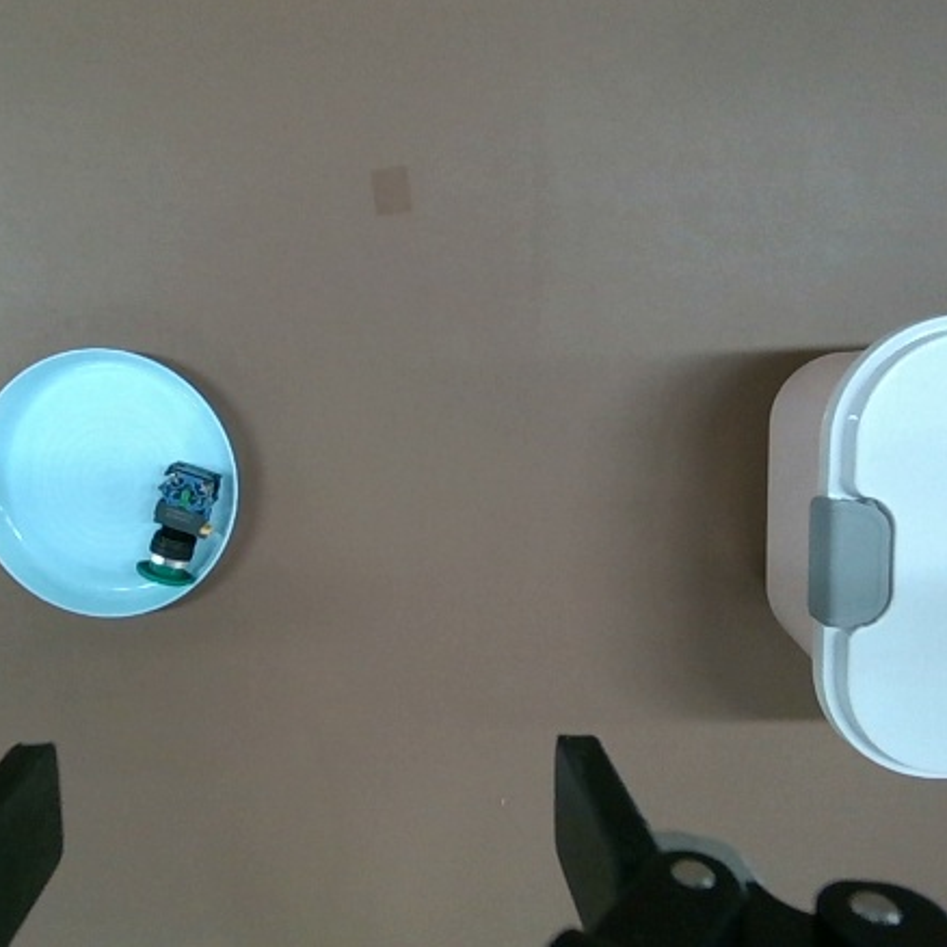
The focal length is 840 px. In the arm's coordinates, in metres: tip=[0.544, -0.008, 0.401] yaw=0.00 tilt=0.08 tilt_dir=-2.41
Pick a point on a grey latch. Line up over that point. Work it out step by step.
Grey latch: pixel (850, 530)
Where the gripper would land: (387, 443)
Offset right in the image ≈ 0.233 m
Offset up in the image ≈ -0.023 m
Image right, in the arm's axes = (cos(yaw), sin(yaw)) = (cos(0.00), sin(0.00)) = (1.000, 0.000)
Image up, in the arm's axes = (-sin(yaw), cos(yaw)) = (0.000, 1.000)
Move = offset right × image right + offset up × image up = 0.233 × (1.000, 0.000) + (-0.023) × (0.000, 1.000) = (0.233, -0.023) m
New position = tip + move = (0.544, -0.008) + (0.233, -0.023) = (0.777, -0.031) m
Distance to move = √(0.233² + (-0.023)²) = 0.234 m
Lined up before moving (within 0.02 m)? 0.234 ≥ 0.02, so no
